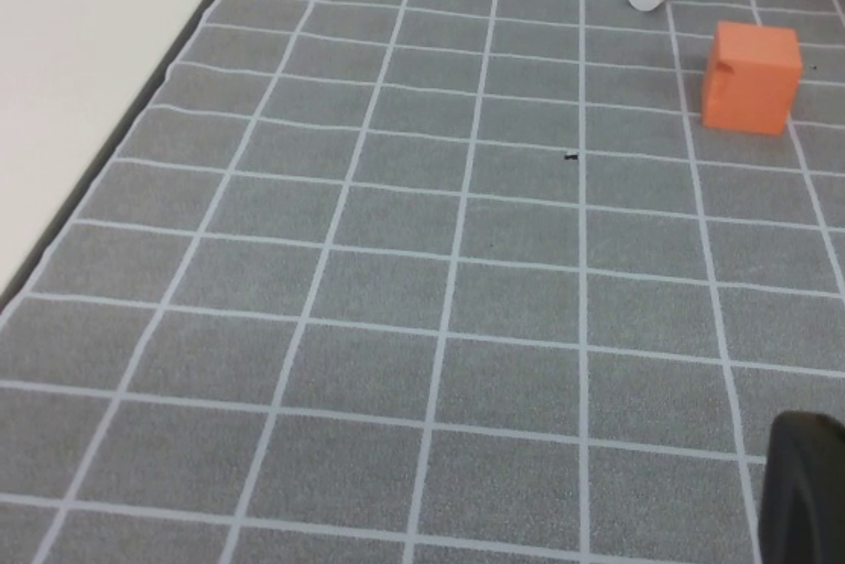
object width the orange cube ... 0.040 metres
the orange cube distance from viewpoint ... 0.405 metres
